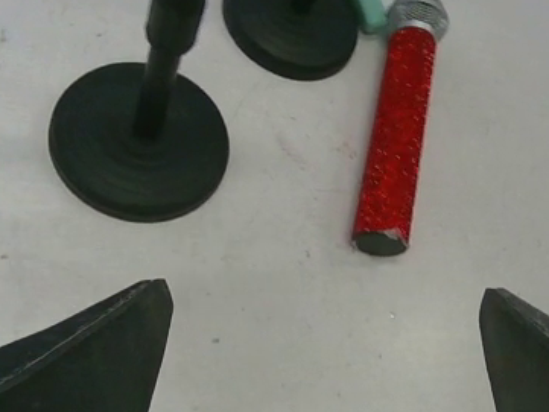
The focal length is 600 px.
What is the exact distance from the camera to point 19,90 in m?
0.386

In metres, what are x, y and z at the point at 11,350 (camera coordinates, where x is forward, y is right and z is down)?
(0.102, -0.043, 0.024)

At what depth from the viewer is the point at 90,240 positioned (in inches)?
14.22

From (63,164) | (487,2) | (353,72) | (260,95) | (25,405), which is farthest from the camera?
(487,2)

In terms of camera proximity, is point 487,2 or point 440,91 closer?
point 440,91

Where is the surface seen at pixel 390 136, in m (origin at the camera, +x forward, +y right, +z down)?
(0.422, 0.083, -0.050)

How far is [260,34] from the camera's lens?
0.444m

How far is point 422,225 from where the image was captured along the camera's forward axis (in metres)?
0.437

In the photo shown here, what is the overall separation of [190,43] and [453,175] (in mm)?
256

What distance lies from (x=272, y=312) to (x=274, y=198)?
7.9 centimetres

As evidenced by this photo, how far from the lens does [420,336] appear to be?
400 millimetres

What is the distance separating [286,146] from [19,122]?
169 mm

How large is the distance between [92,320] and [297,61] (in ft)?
1.168

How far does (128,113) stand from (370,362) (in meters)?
0.219

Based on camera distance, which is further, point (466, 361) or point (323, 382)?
point (466, 361)

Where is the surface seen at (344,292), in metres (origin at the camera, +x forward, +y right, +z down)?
(0.396, 0.047, 0.058)

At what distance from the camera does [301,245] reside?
40.1 centimetres

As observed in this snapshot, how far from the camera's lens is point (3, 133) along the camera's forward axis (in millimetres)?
372

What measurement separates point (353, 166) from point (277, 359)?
15.5 cm

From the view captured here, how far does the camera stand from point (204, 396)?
13.51 inches

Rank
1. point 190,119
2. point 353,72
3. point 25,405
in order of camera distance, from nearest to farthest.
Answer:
point 25,405, point 190,119, point 353,72

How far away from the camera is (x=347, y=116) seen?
45.7 cm

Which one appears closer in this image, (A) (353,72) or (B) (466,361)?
(B) (466,361)
